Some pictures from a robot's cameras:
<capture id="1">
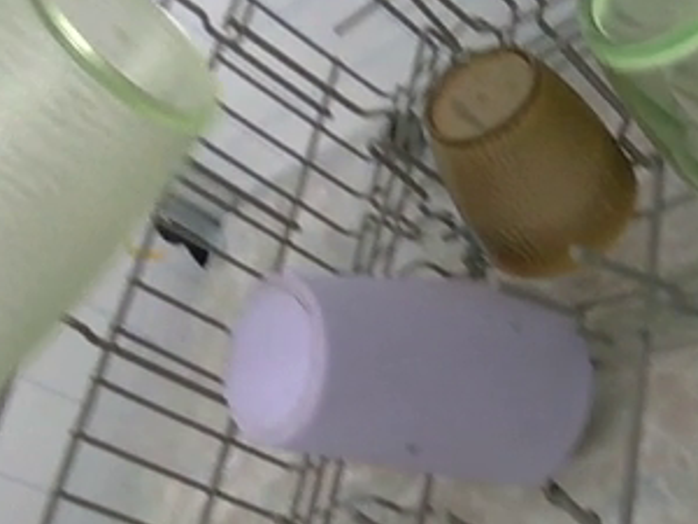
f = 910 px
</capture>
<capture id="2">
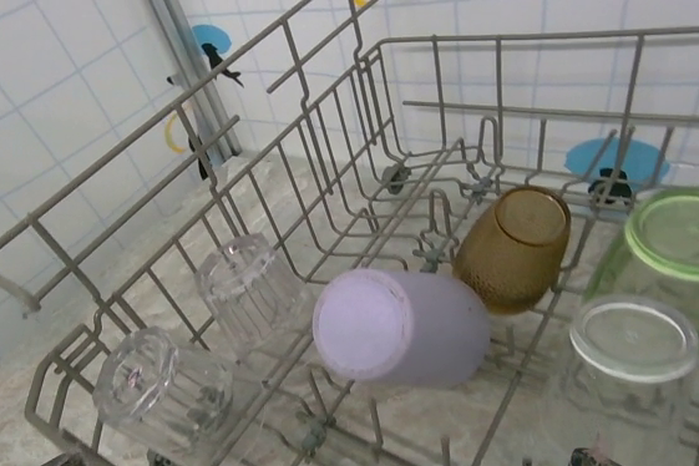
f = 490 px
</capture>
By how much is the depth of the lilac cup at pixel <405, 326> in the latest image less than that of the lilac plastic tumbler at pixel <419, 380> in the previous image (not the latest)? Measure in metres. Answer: 0.069 metres.
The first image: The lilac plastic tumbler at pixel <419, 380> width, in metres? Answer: 0.072 metres.
